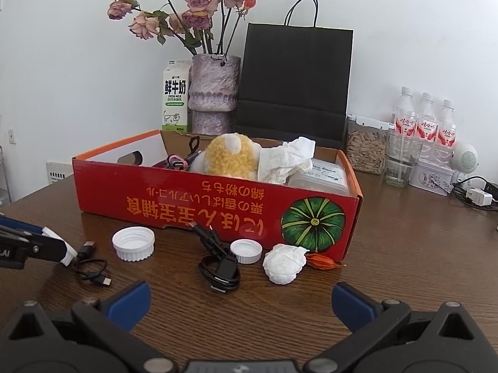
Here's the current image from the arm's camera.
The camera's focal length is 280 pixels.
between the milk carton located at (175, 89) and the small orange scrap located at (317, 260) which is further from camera the milk carton
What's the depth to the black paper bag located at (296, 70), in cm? 56.7 centimeters
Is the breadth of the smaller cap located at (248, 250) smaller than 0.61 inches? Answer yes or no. no
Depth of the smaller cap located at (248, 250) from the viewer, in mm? 263 millimeters
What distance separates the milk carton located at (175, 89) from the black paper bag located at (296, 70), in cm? 32.5 centimeters
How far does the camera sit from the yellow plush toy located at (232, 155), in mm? 285 millimeters
